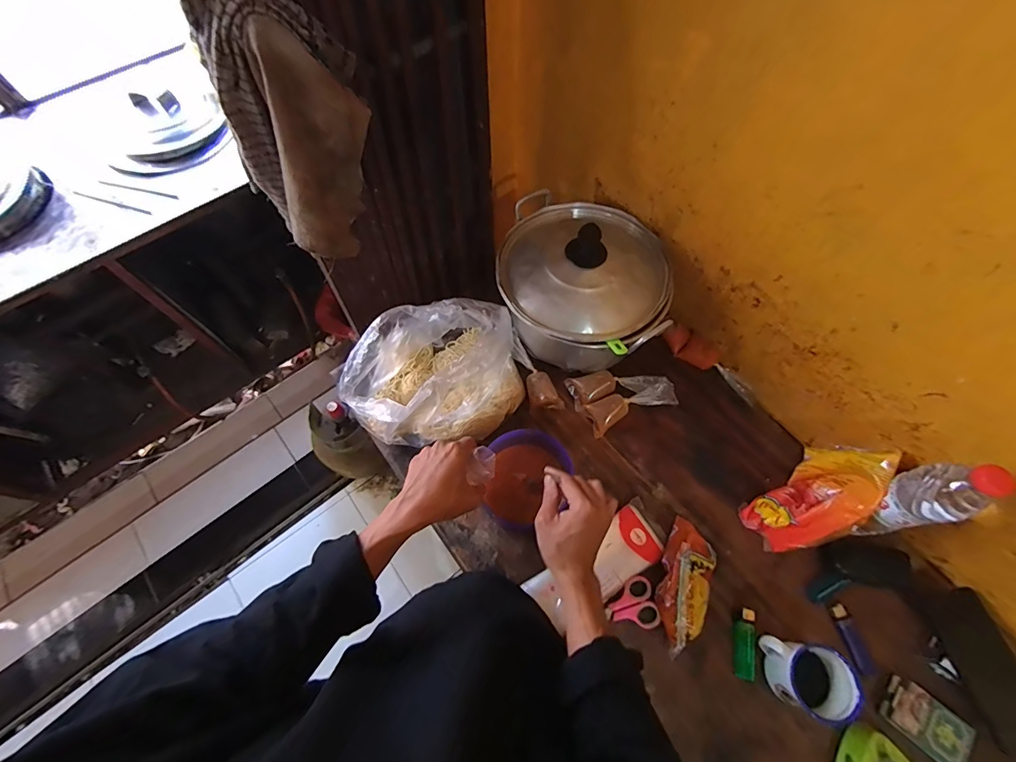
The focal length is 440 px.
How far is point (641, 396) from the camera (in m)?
0.678
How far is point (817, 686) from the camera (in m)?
0.488
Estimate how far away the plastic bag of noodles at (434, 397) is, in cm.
66.9
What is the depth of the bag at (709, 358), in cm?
72.9
